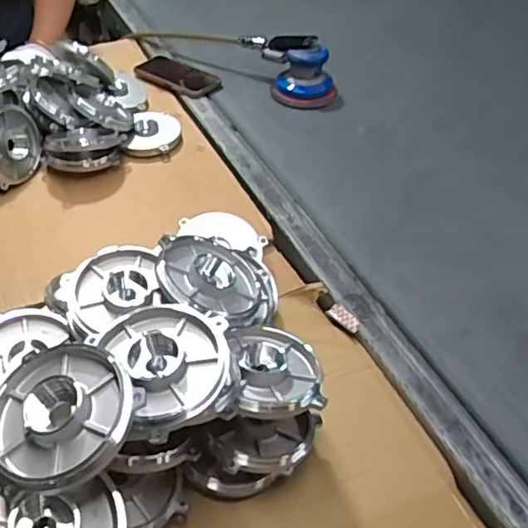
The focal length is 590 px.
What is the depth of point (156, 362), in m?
0.458
